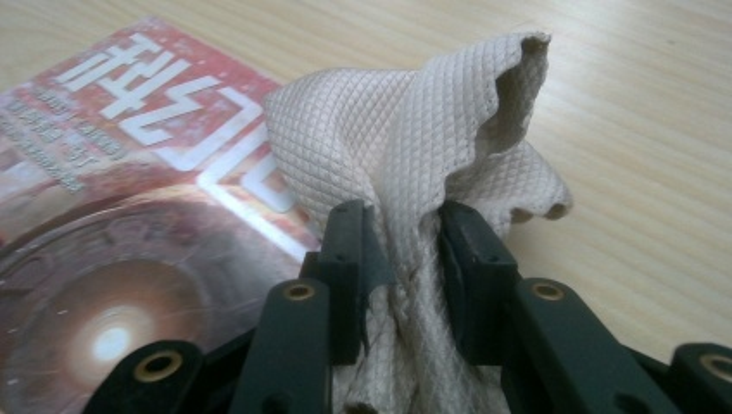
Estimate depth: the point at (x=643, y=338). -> 0.111 metres
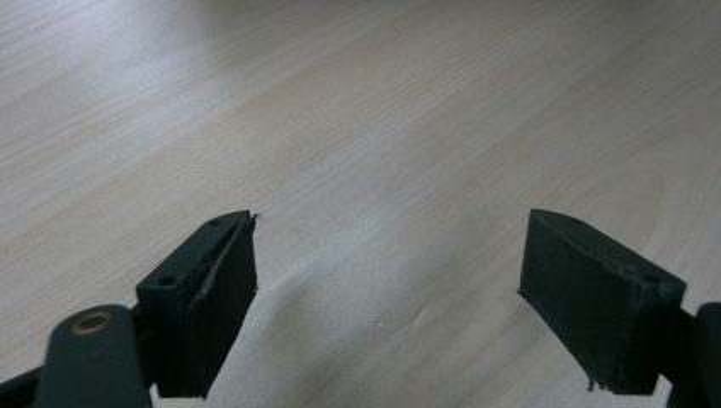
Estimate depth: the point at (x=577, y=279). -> 0.068 metres
